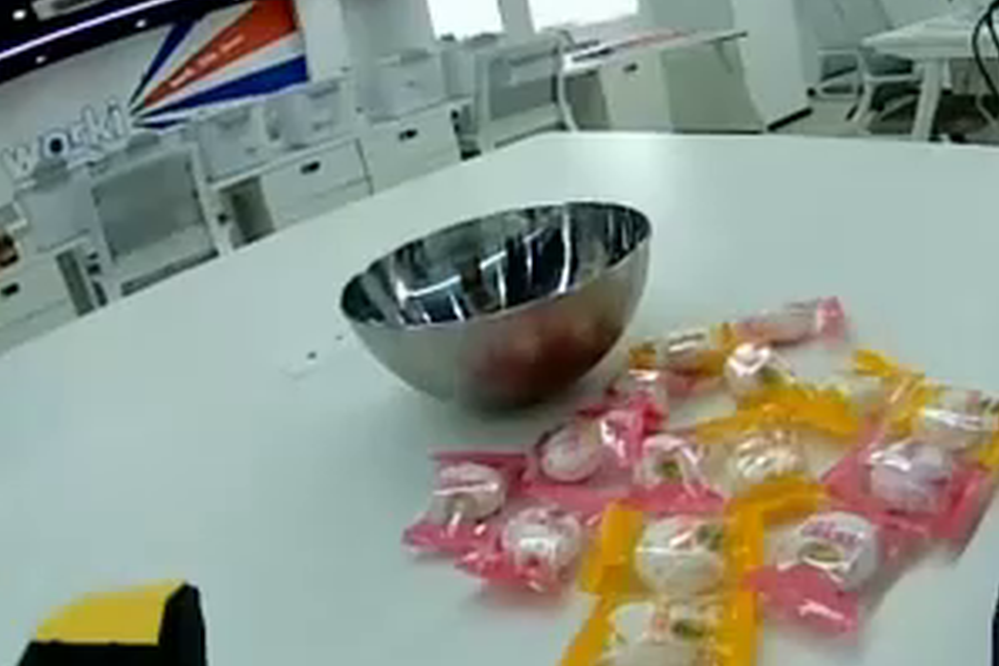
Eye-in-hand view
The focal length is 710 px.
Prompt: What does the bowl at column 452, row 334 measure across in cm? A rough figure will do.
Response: About 16 centimeters across.

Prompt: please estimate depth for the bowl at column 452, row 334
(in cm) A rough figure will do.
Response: Approximately 36 centimeters.

